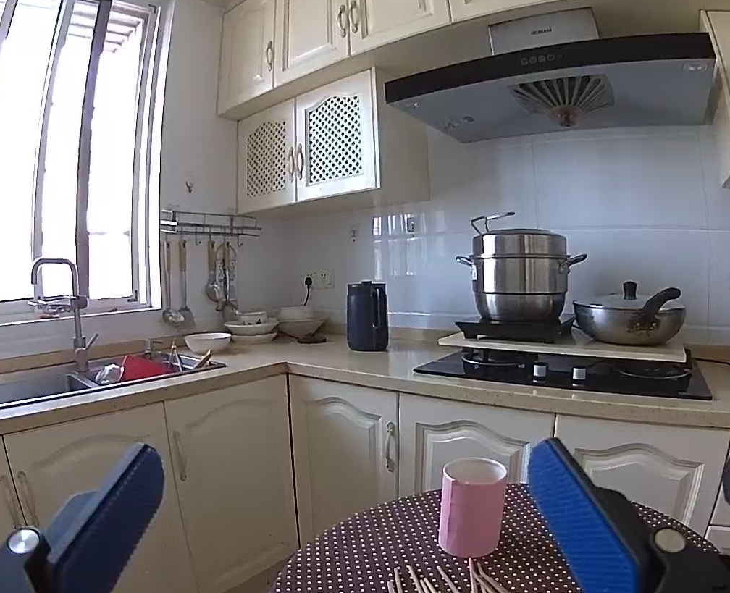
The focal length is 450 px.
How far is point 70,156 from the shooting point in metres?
1.35

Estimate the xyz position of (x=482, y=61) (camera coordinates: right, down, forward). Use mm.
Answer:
(299, -592, 981)

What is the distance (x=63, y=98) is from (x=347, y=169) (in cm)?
115.2

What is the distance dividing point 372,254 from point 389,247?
0.09 meters

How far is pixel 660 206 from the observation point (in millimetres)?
1159

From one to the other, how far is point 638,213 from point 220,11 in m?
1.95

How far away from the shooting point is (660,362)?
2.914 ft

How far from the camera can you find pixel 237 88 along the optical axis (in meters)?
1.67

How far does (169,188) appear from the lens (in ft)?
5.25

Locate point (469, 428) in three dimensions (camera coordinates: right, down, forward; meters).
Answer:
(0.247, 0.305, 0.991)

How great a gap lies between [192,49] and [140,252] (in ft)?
3.04

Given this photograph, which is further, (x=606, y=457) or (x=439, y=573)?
(x=606, y=457)

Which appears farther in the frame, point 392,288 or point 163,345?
point 392,288

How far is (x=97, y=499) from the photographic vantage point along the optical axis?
0.08 metres

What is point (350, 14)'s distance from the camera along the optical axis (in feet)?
4.27

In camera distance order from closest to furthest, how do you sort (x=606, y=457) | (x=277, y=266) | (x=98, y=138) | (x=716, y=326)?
(x=606, y=457)
(x=716, y=326)
(x=98, y=138)
(x=277, y=266)

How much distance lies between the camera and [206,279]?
1744 millimetres

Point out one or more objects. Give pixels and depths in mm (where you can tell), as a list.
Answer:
- sink [52, 386]
- pink cup [473, 509]: 467 mm
- stove [559, 375]: 1008 mm
